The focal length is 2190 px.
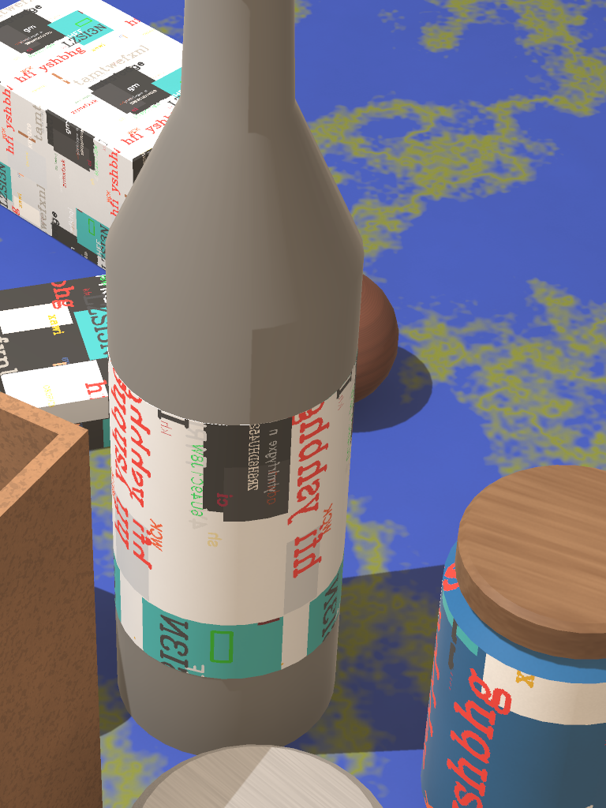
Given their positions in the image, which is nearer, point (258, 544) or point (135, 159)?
point (258, 544)

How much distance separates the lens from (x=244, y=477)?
652 millimetres

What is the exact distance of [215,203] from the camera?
1.980ft

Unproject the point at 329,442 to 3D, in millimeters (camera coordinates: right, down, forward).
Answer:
(8, 12, 662)

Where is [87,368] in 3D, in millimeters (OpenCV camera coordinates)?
(-83, -14, 844)

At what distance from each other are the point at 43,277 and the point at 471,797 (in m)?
0.343

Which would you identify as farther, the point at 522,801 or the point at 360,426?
the point at 360,426

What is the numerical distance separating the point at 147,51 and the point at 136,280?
34.3 centimetres

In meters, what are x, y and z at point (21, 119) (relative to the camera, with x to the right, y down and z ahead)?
(-0.119, -0.120, 0.923)

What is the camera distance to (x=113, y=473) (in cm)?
68.9

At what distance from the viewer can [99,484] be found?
83.5cm

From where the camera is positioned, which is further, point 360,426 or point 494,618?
point 360,426

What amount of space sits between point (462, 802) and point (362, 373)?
0.207 meters

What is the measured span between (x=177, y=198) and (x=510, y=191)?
405mm

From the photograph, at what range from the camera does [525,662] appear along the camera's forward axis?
25.09 inches

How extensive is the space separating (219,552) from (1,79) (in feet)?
1.071

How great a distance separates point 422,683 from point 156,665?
0.102 m

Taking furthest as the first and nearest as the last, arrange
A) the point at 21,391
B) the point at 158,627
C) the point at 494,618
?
the point at 21,391
the point at 158,627
the point at 494,618

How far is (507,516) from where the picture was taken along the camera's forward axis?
2.157 feet

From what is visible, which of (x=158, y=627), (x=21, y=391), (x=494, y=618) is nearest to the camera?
(x=494, y=618)

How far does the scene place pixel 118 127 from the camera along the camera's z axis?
35.40 inches

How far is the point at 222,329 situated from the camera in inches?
24.18

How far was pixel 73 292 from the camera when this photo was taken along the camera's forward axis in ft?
2.884
